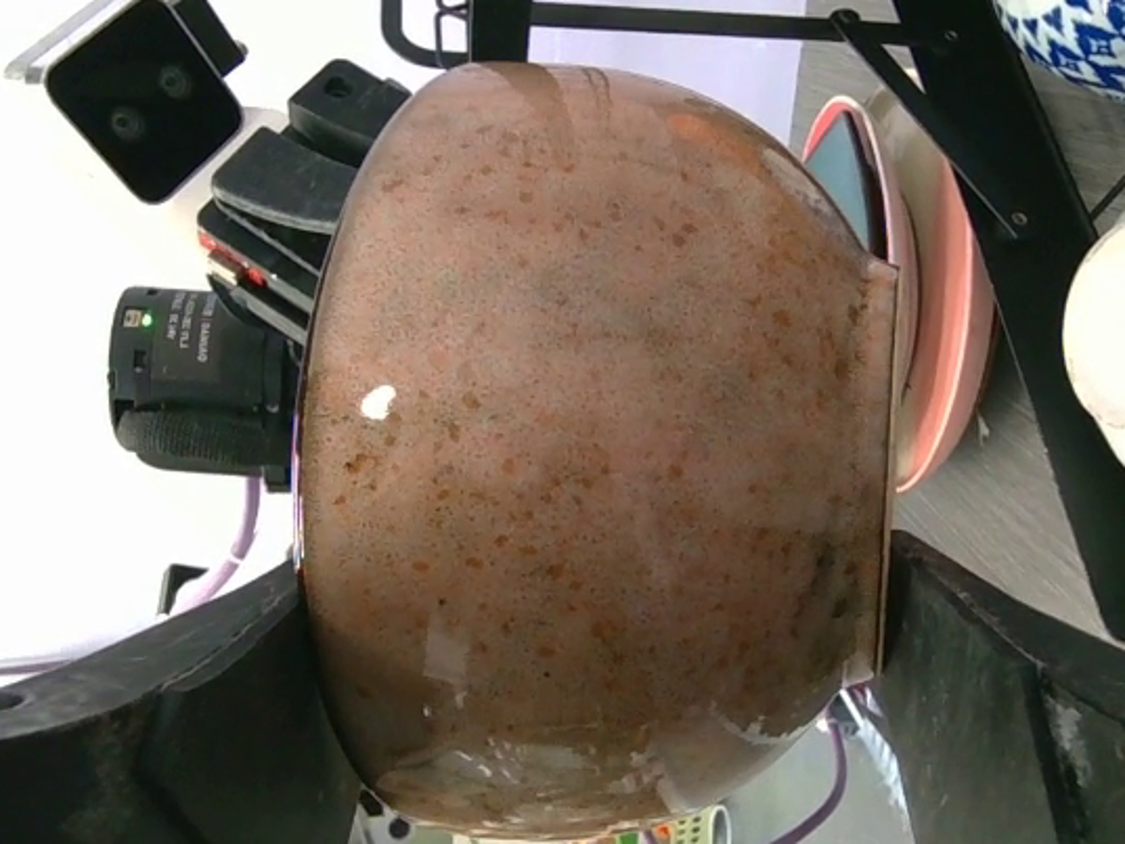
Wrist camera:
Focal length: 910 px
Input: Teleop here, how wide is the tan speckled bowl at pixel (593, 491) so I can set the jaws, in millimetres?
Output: Somewhere near 69 millimetres.
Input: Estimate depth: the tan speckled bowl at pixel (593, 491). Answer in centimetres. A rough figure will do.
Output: The depth is 10 centimetres.
